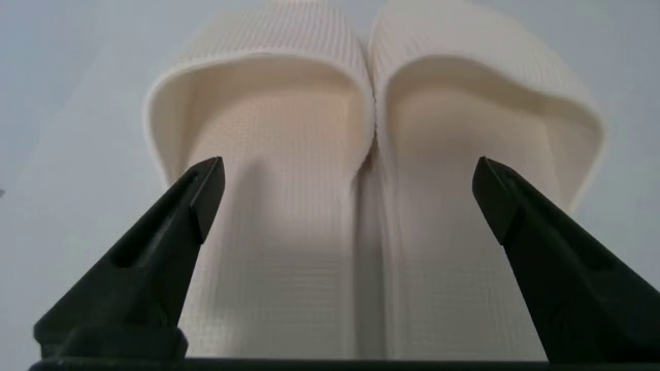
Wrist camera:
Tell me the distance from the viewpoint to pixel (x=154, y=191). Give it in cm.
18.0 cm
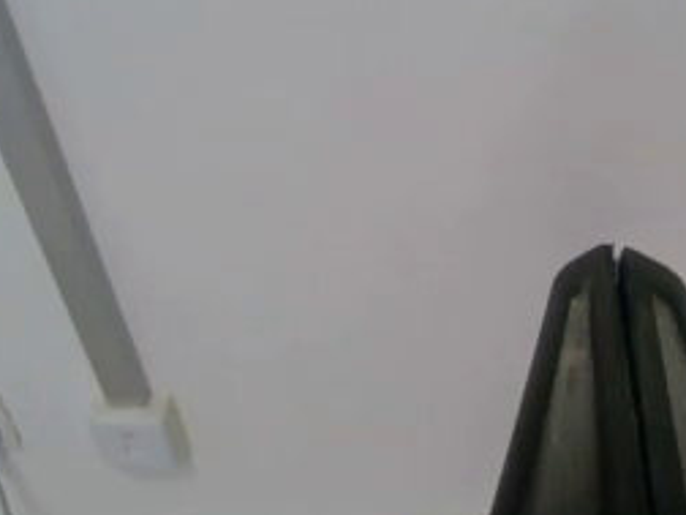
Tell me the distance from the viewpoint to pixel (x=132, y=118). Give it in cm.
65.0 cm
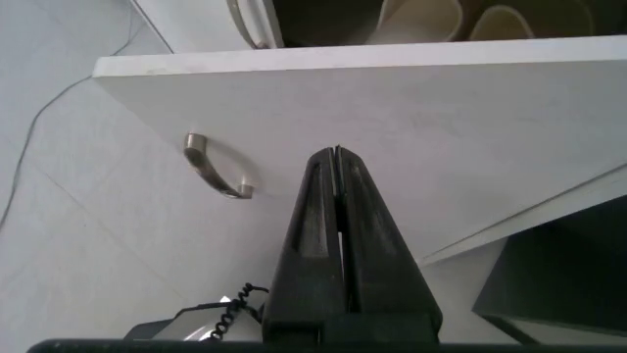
Tell me the distance from the viewpoint to pixel (x=226, y=203). Give it in cm.
88.9 cm
